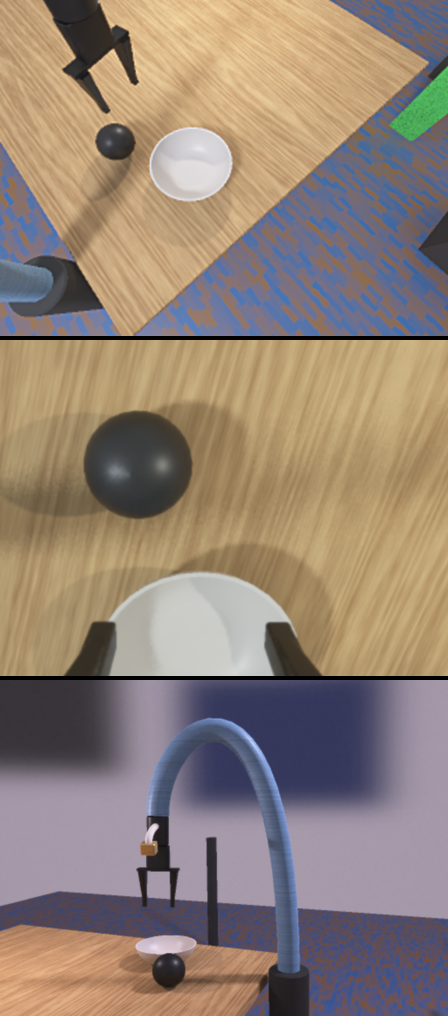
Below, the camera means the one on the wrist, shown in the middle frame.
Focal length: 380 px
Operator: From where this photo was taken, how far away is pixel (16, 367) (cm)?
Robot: 26 cm.
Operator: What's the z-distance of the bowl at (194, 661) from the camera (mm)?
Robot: 335 mm.
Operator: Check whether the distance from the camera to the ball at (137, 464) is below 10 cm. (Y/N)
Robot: N.
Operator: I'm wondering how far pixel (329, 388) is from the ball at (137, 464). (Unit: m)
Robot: 0.16 m.
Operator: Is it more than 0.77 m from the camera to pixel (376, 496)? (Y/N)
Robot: N.
